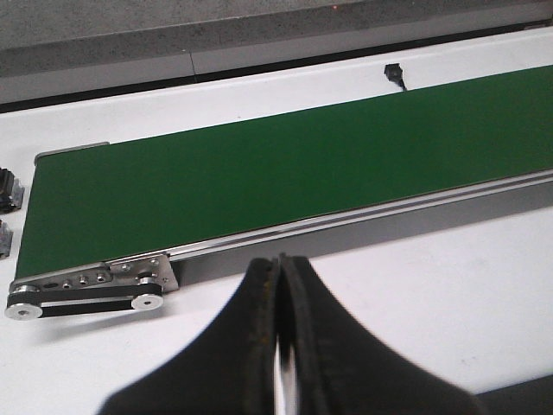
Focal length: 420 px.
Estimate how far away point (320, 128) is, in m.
0.471
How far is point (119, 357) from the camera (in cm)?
38.4
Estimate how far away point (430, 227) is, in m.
0.463
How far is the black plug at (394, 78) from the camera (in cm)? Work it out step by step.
Actual span ≈ 3.6 cm
Endpoints: (391, 64), (396, 87)
Span in the image = √((396 - 391)² + (87 - 64)²) = 24 px
Distance = focal length · actual span / span in the image = 420 · 3.6 / 24 = 63.0 cm
